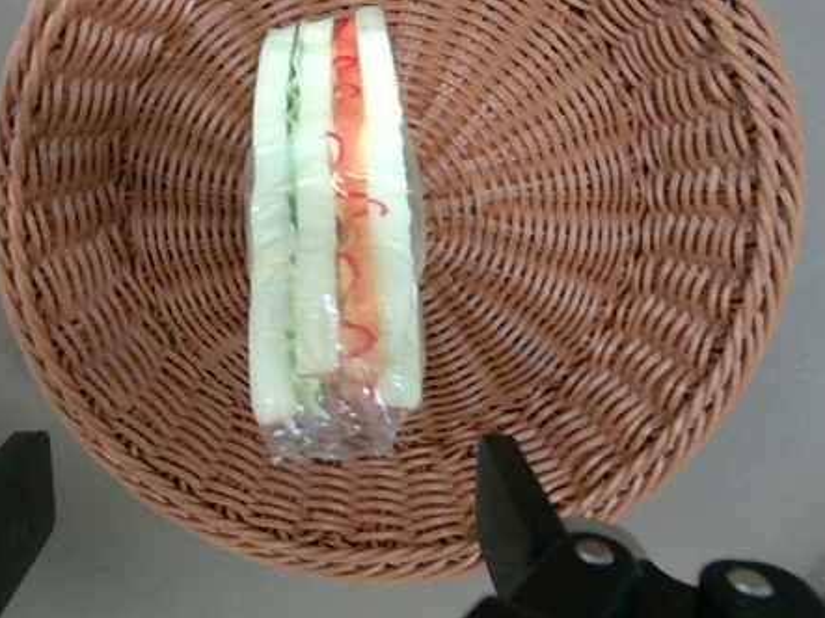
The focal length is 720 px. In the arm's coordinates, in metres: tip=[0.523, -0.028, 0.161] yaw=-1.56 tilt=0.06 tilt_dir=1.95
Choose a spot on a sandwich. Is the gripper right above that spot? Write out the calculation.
Sandwich: at (336, 242)
Spot straight below the gripper: (284, 383)
Offset right in the picture ≈ 0.013 m
Offset up in the picture ≈ 0.033 m
Picture right, in the arm's axes = (cos(yaw), sin(yaw)) = (cos(-1.56), sin(-1.56)) = (0.011, -1.000)
Picture up, in the arm's axes = (-sin(yaw), cos(yaw)) = (1.000, 0.011)
Move = offset right · picture right + offset up · picture up = 0.013 · (0.011, -1.000) + 0.033 · (1.000, 0.011) = (0.033, -0.013) m
Target = tip + move = (0.523, -0.028) + (0.033, -0.013) = (0.556, -0.041) m
Distance to move = √(0.033² + (-0.013)²) = 0.035 m
Lined up (within 0.02 m)? 0.035 ≥ 0.02, so no
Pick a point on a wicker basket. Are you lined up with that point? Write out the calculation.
Wicker basket: at (617, 38)
Spot straight below the gripper: (284, 383)
Offset right in the picture ≈ 0.120 m
Offset up in the picture ≈ 0.096 m
Picture right, in the arm's axes = (cos(yaw), sin(yaw)) = (cos(-1.56), sin(-1.56)) = (0.011, -1.000)
Picture up, in the arm's axes = (-sin(yaw), cos(yaw)) = (1.000, 0.011)
Move = offset right · picture right + offset up · picture up = 0.120 · (0.011, -1.000) + 0.096 · (1.000, 0.011) = (0.097, -0.119) m
Target = tip + move = (0.523, -0.028) + (0.097, -0.119) = (0.620, -0.147) m
Distance to move = √(0.097² + (-0.119)²) = 0.154 m
Lined up (within 0.02 m)? 0.154 ≥ 0.02, so no
